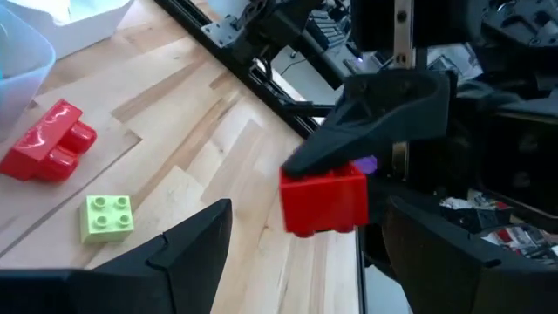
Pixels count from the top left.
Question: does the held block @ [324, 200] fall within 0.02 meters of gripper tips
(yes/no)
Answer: yes

